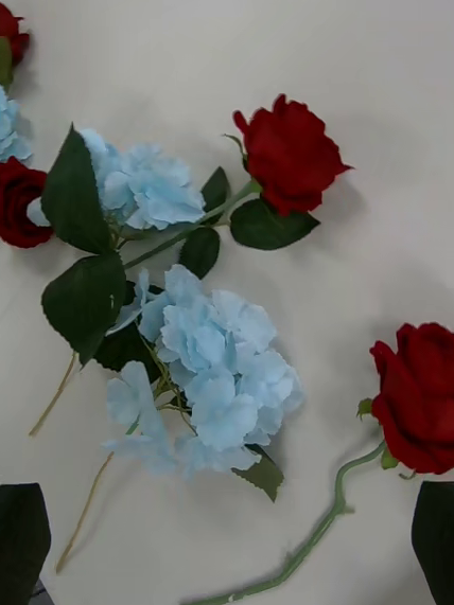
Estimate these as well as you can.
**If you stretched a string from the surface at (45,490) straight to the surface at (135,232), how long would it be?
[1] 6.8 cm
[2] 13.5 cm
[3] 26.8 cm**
3

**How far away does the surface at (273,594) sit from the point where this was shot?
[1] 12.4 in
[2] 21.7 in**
1

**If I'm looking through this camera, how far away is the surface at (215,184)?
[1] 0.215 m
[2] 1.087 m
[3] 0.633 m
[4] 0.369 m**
4

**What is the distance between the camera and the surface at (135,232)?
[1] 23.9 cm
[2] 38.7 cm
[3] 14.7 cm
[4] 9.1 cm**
2

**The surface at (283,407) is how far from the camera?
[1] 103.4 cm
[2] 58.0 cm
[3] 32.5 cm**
3

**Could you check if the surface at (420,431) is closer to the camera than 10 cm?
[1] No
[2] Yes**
1

